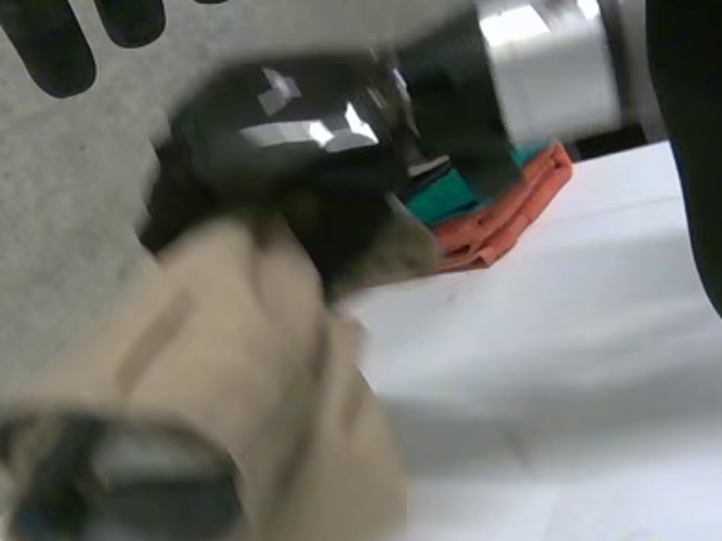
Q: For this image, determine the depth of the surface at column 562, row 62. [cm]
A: About 29.0 cm from the camera.
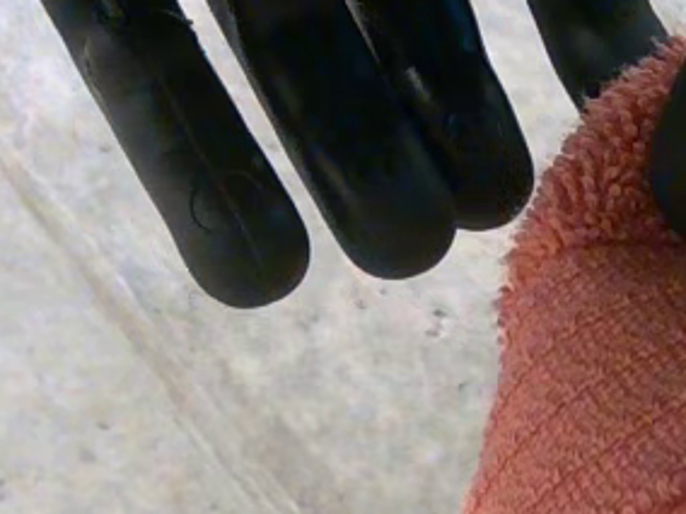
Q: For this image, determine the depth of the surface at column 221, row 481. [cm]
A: About 66.5 cm from the camera.
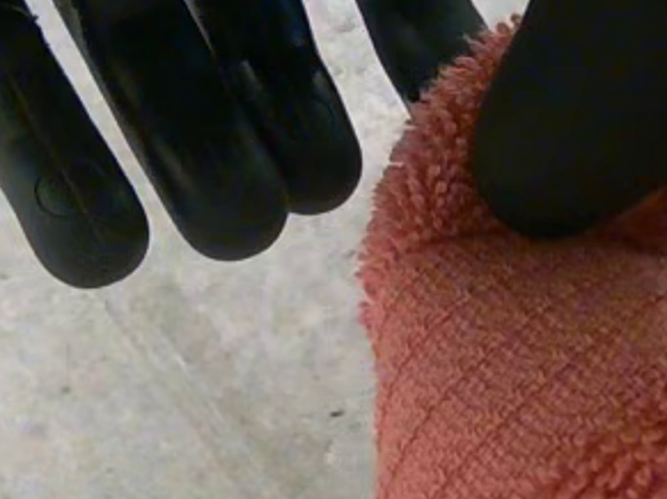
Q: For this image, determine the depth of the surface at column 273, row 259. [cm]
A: About 67.8 cm from the camera.
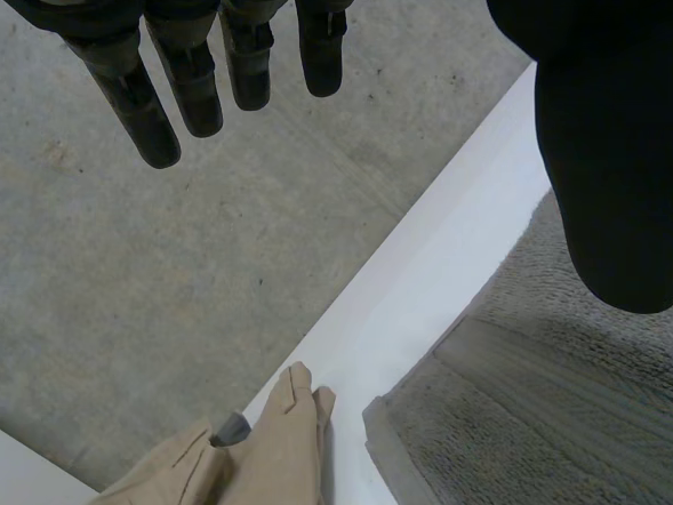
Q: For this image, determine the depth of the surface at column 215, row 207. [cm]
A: About 62.1 cm from the camera.
